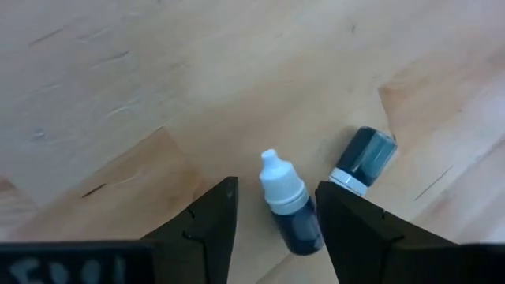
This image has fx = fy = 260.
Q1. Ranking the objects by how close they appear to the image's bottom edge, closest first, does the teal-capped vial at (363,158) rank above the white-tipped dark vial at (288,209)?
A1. No.

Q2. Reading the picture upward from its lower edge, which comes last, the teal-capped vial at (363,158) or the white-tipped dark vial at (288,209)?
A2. The teal-capped vial.

